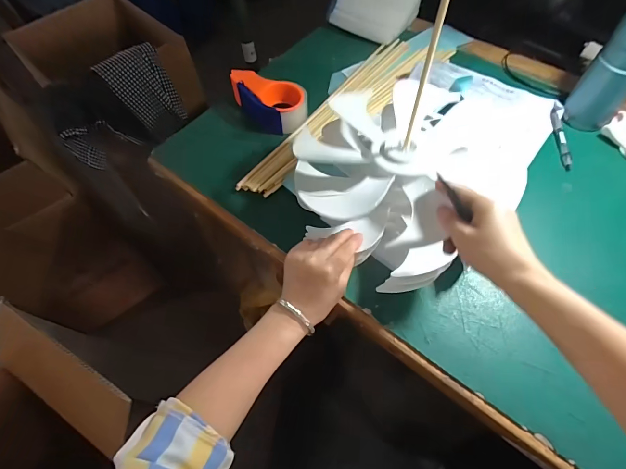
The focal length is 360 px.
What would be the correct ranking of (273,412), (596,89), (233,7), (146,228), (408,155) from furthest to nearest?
(146,228) > (233,7) > (596,89) > (273,412) > (408,155)

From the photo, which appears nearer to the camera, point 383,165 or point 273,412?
point 383,165

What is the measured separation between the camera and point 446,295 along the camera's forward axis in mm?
497

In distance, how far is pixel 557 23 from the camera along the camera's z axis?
3.054ft

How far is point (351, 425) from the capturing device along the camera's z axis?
53.6cm

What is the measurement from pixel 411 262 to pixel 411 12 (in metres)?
0.65

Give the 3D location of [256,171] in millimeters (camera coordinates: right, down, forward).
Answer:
(-94, -106, 600)

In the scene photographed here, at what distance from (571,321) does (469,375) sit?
20.7cm

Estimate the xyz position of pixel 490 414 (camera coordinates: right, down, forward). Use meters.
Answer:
(0.212, 0.216, 0.430)

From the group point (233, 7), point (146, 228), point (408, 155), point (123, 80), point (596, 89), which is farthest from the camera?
point (146, 228)

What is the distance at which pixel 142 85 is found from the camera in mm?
809

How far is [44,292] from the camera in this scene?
1.07m

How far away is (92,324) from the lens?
4.261ft

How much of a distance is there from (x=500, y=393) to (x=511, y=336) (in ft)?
0.23

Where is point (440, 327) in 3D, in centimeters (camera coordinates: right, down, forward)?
(16.9, 12.4, 47.7)

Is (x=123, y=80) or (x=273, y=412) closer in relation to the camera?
(x=273, y=412)

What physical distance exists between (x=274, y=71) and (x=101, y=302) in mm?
1032

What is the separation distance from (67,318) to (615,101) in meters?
1.52

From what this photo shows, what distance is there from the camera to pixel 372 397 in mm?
550

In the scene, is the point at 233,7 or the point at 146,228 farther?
the point at 146,228

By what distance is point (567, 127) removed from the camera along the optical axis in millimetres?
640

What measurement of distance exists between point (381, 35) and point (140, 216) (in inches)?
38.33

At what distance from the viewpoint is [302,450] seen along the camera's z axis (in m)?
0.51
